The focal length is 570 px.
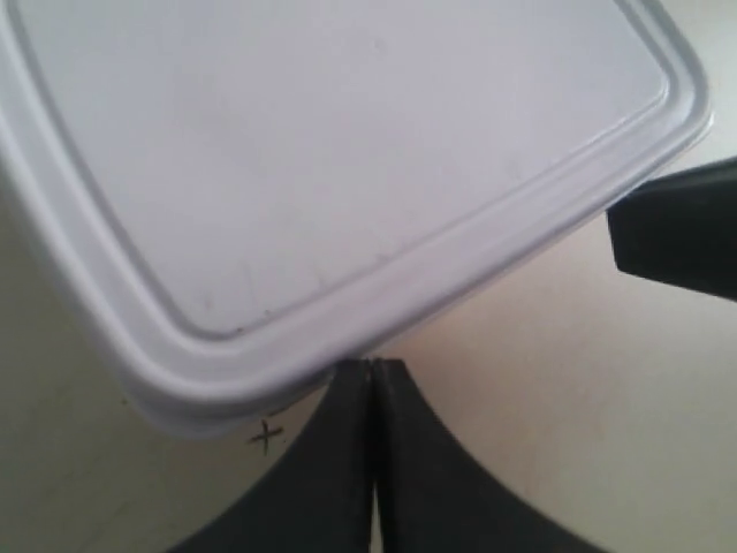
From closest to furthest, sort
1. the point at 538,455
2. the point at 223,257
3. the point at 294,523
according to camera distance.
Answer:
the point at 294,523, the point at 223,257, the point at 538,455

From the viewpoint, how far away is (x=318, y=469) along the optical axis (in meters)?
0.076

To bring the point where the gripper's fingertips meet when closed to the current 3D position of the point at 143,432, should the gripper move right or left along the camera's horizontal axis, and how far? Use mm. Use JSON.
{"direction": "left", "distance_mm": 66}

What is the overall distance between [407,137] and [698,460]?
0.509 ft

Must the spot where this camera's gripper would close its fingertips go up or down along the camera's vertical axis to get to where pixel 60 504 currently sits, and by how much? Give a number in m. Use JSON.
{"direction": "down", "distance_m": 0.036}

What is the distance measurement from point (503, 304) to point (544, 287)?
18 millimetres

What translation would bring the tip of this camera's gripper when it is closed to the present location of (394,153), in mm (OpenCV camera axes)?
(6, -58, 31)

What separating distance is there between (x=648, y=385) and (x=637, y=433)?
0.060 feet

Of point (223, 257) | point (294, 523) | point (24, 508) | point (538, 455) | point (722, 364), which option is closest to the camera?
point (294, 523)

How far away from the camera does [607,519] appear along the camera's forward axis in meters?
0.186

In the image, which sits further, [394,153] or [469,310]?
[469,310]

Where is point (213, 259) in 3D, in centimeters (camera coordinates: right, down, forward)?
(-3.5, 0.2, 13.1)

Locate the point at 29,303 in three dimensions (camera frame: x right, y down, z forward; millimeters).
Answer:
(-99, 15, 168)

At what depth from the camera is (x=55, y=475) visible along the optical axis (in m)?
0.156

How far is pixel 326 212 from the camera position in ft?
0.462

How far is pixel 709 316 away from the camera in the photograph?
22.1 cm

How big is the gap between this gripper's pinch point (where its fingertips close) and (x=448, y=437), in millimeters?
36

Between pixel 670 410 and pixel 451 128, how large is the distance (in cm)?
13.3

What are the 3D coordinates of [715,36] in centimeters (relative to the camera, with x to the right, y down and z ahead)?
(16.7, -10.2, 27.3)

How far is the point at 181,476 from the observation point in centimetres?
16.3

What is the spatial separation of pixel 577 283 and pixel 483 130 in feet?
0.277

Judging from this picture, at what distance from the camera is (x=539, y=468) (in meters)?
0.187

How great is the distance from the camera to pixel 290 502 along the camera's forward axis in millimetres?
68

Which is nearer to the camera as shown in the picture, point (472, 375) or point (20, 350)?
point (20, 350)

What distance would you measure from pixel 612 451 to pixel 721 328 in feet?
0.231

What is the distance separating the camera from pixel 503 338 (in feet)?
0.652

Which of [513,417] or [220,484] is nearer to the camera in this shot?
[220,484]
